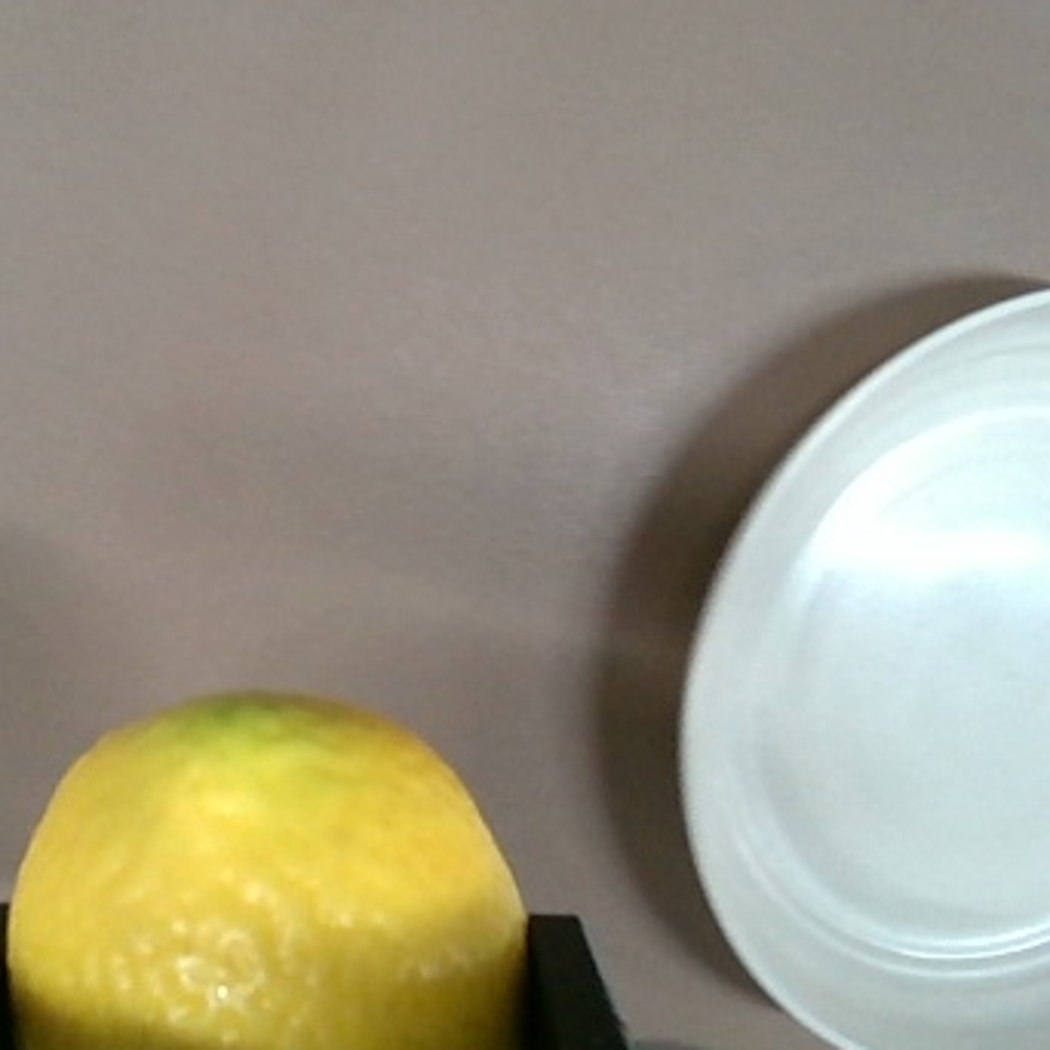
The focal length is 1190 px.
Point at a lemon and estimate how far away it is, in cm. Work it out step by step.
Position in the image: (271, 925)
Opposite edges: (13, 982), (520, 982)
Apparent span = 520 - 13 = 507 px
Actual span: about 6.0 cm
Depth = focal length * actual span / apparent span = 1190 * 6.0 / 507 = 14.1 cm
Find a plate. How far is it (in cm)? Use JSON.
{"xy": [1008, 716], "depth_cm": 30.1}
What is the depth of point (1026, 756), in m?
0.304
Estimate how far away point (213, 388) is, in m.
0.262
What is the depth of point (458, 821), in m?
0.148
